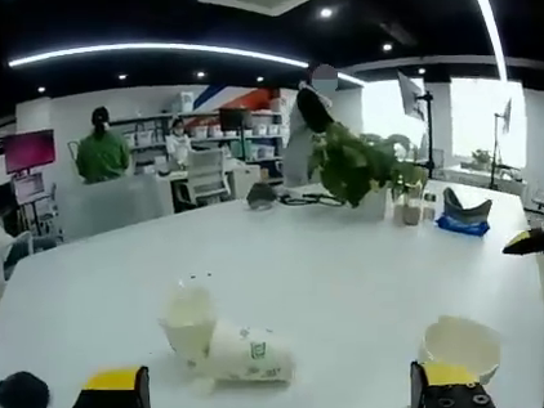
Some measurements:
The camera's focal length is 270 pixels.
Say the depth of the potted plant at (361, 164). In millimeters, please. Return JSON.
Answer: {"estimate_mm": 740}
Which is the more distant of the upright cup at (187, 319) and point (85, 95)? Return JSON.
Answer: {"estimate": "point (85, 95)"}
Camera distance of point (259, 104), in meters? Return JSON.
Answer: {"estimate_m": 6.269}
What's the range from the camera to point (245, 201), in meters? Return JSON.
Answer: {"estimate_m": 1.228}
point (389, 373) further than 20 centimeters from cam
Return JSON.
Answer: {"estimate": true}
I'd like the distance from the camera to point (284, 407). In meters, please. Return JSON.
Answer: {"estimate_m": 0.219}
